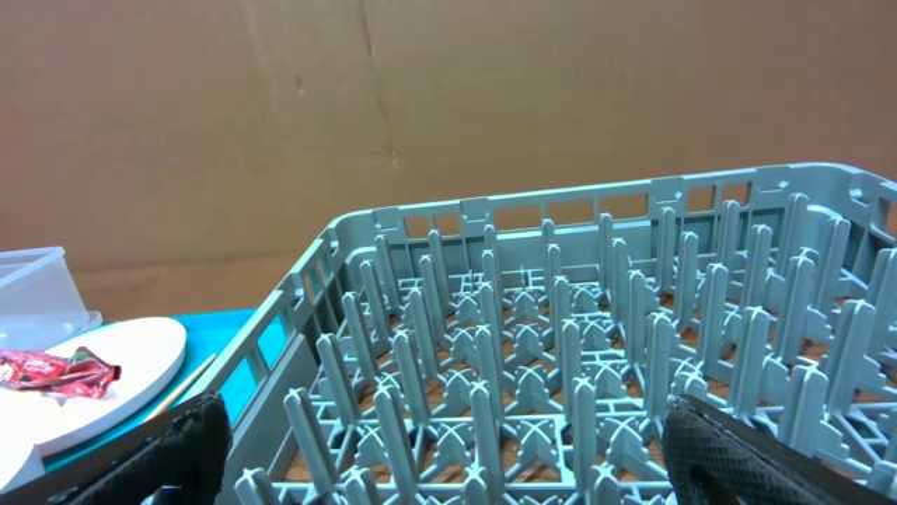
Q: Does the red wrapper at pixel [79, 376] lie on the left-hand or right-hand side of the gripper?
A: left
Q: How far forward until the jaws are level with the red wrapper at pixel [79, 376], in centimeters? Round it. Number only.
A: 23
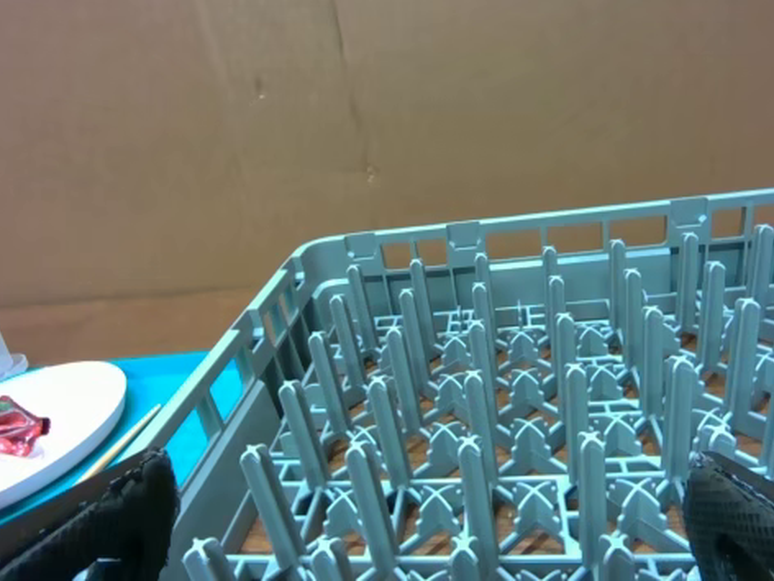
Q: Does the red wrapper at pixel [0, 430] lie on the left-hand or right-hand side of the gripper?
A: left
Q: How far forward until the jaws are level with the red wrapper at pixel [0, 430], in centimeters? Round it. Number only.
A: 23
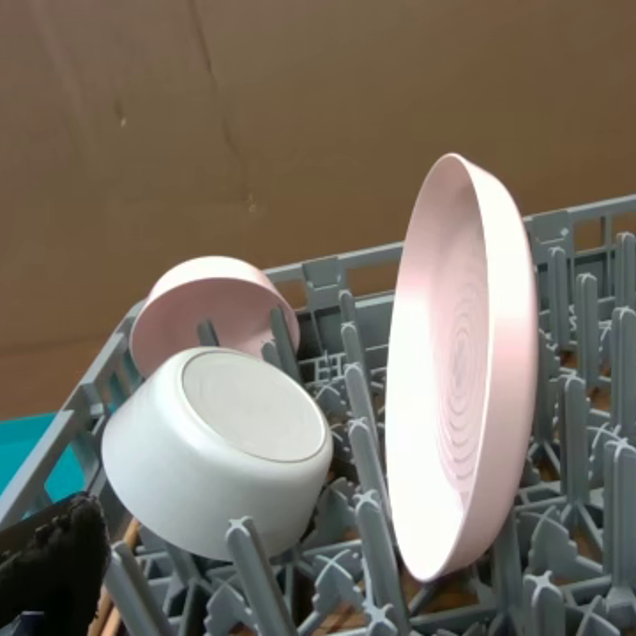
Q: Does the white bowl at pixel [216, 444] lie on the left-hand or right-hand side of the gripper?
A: left
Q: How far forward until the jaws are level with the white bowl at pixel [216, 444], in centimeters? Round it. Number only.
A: 14
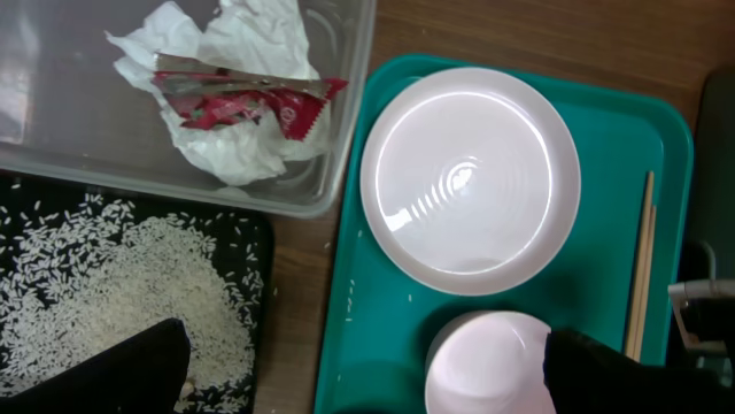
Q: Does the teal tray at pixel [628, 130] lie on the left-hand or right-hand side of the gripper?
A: right
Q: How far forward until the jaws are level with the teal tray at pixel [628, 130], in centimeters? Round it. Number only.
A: 27
